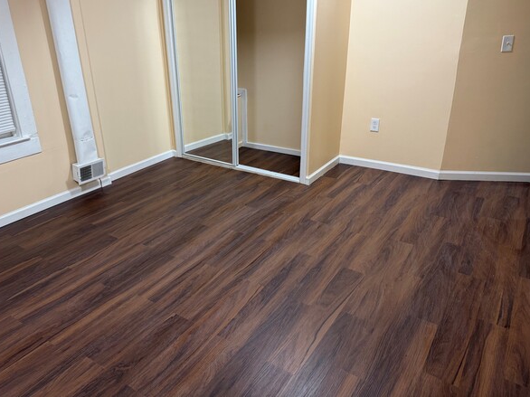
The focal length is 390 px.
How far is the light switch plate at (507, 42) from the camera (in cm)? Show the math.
Edges: (508, 34), (506, 52)
Physical span ~ 14.2 cm
Span in the image = sqrt((508 - 506)**2 + (52 - 34)**2) = 18 px
Distance = focal length * physical span / span in the image = 390 * 14.2 / 18 = 307.7 cm
